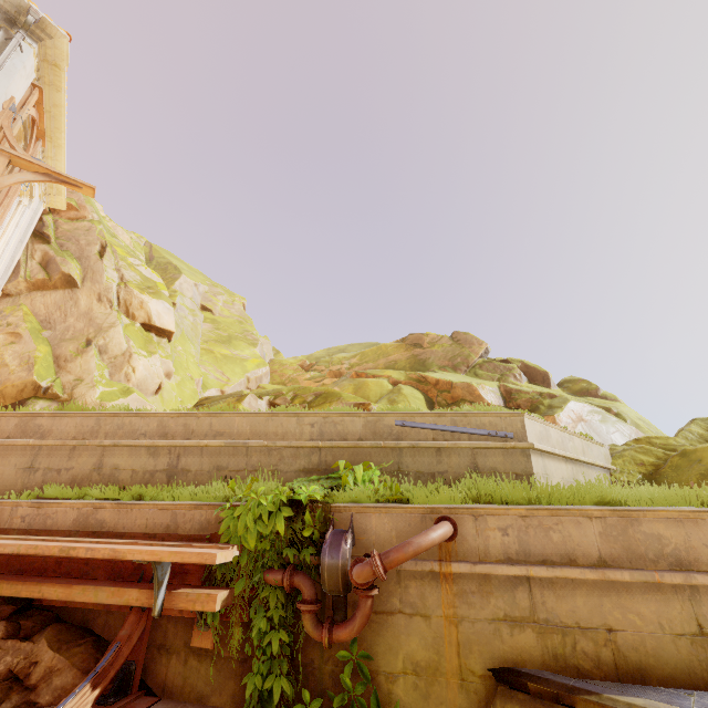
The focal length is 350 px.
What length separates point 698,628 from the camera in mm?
3104

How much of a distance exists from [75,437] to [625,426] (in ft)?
53.8

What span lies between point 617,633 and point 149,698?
4.73 metres

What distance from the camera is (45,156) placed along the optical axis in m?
10.8

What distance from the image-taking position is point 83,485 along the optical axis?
20.1 ft

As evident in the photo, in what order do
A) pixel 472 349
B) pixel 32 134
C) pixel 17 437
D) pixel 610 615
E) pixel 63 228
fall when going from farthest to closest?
pixel 472 349
pixel 63 228
pixel 32 134
pixel 17 437
pixel 610 615

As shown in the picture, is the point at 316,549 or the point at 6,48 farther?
the point at 6,48

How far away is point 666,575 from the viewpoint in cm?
321

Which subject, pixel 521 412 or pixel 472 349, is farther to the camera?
pixel 472 349

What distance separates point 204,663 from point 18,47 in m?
12.1

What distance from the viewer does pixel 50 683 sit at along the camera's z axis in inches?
146

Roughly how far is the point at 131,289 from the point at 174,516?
33.0ft

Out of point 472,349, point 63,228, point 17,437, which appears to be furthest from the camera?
point 472,349

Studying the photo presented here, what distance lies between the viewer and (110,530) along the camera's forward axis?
186 inches

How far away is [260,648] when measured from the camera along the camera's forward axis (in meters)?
3.63

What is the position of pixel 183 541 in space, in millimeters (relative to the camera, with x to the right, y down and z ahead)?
(-2122, 2328, 4395)

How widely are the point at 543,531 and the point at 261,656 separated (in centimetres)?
315

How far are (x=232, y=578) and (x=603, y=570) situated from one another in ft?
12.7

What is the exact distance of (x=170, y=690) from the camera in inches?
151

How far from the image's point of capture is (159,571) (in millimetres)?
3725

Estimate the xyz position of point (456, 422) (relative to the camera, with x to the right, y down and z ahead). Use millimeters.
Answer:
(1795, 1194, 6211)

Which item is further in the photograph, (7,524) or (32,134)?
(32,134)

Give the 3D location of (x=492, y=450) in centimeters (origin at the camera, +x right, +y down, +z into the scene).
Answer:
(235, 164, 598)
